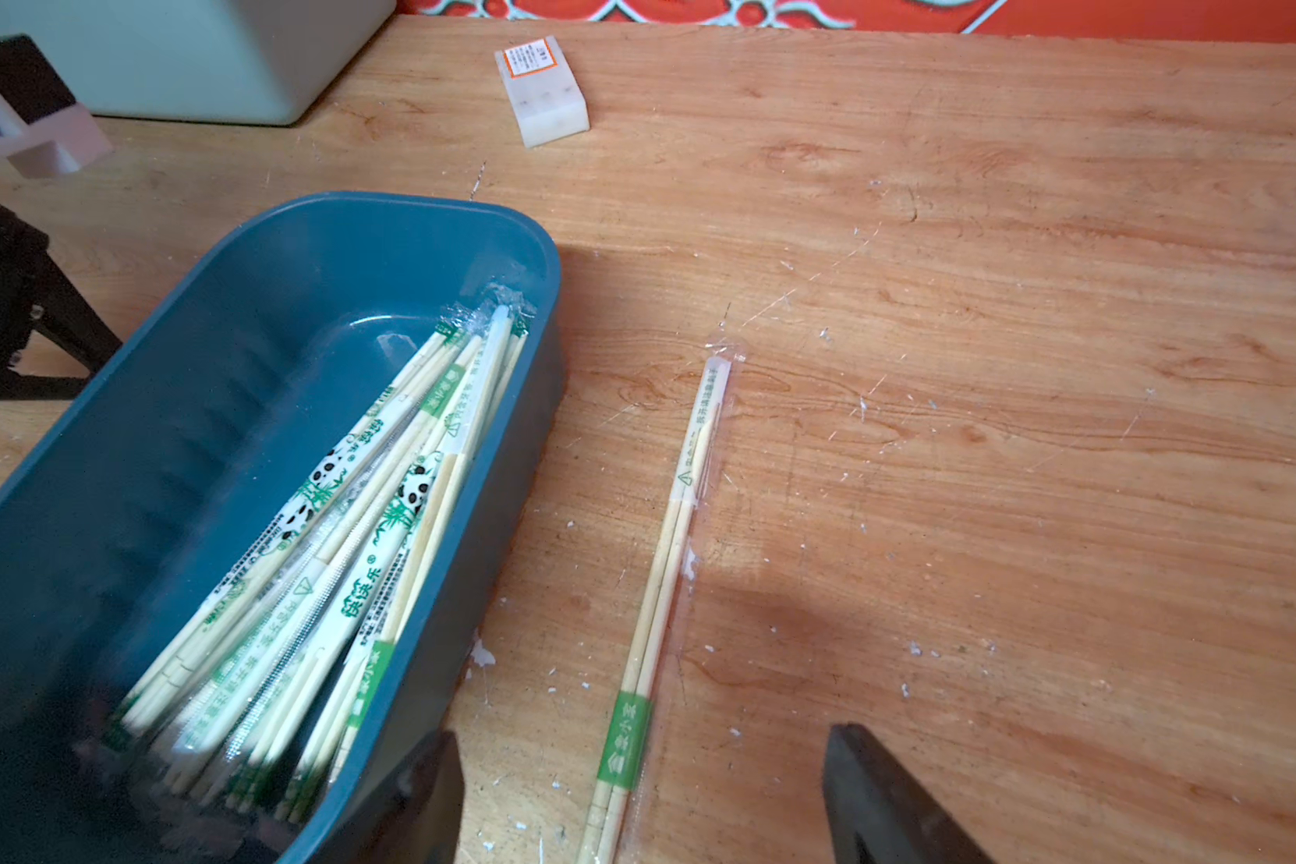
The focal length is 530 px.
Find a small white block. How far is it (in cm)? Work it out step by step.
Position in the image: (541, 86)
Opposite edges: (510, 102), (574, 80)
Size in the image = √((574 − 510)² + (102 − 80)²) = 68 px
True size ≈ 4.8 cm
Depth = focal length × true size ÷ size in the image = 530 × 4.8 ÷ 68 = 37.4 cm
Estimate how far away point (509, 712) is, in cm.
19.3
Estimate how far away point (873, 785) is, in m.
0.08
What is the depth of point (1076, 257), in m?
0.28
